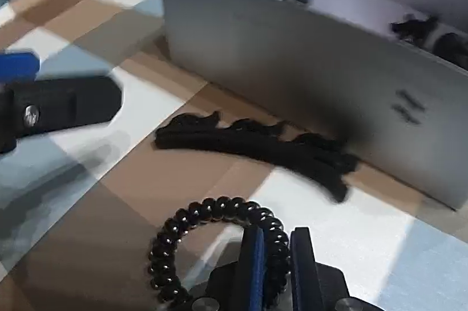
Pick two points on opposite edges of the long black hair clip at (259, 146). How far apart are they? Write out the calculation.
Physical size: about 8.7 cm
Opposite edges: (170, 119), (348, 173)
Size in pixels = sqrt((348 - 170)^2 + (173 - 119)^2) = 186 px
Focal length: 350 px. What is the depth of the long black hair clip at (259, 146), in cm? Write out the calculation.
Depth = focal length * physical size / size in pixels = 350 * 8.7 / 186 = 16.4 cm
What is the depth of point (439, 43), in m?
0.187
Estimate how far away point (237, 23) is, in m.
0.153
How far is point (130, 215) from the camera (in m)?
0.138
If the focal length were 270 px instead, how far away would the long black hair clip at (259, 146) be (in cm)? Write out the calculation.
Depth = focal length * physical size / size in pixels = 270 * 8.7 / 186 = 12.6 cm
